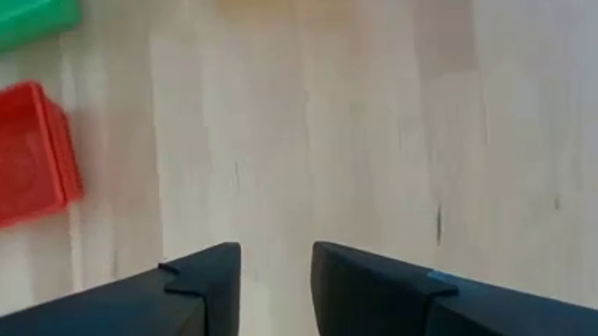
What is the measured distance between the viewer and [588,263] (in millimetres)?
405

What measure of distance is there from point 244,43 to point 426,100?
16.5cm

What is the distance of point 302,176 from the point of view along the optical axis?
425 millimetres

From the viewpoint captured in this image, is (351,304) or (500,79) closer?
(351,304)

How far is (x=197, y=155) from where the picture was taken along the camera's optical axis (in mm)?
433

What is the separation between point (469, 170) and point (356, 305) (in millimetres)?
357

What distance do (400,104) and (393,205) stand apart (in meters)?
0.085

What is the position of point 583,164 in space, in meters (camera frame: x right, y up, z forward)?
(0.222, 0.002, 0.410)

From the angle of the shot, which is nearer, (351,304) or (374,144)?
(351,304)

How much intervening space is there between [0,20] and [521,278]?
482 millimetres

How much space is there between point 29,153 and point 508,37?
44.3 centimetres

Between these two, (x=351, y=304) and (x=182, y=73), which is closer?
(x=351, y=304)

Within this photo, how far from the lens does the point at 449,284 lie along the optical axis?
68mm

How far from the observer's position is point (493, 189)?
413 mm

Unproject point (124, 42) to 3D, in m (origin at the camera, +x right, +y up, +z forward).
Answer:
(-0.168, 0.121, 0.448)

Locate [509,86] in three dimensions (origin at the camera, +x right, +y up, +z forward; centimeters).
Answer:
(16.8, 6.5, 41.7)

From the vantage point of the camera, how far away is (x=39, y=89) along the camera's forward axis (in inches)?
15.43

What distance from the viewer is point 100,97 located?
1.462 feet

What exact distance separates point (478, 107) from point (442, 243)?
0.376ft

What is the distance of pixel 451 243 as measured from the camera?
41.3 centimetres

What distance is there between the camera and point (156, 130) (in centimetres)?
43.8
